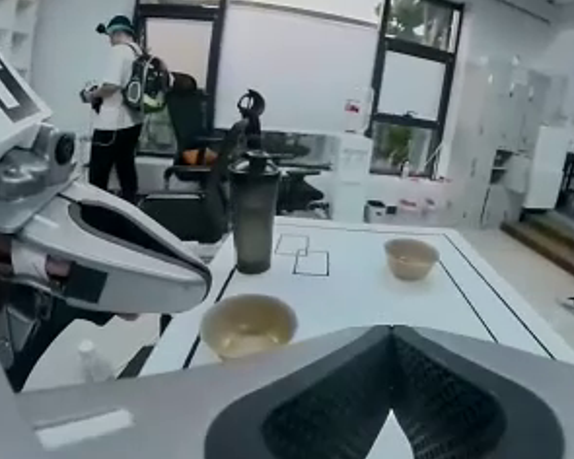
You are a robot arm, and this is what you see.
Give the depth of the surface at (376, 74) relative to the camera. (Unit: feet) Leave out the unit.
9.1
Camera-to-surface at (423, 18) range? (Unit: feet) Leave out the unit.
8.2
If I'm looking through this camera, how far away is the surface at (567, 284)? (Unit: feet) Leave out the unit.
5.5
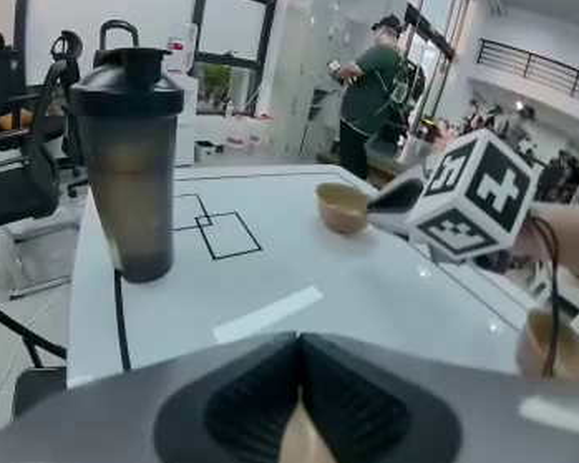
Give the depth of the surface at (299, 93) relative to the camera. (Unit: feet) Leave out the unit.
8.3
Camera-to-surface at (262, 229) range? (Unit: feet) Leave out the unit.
1.2
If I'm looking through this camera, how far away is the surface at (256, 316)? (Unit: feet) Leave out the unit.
0.8
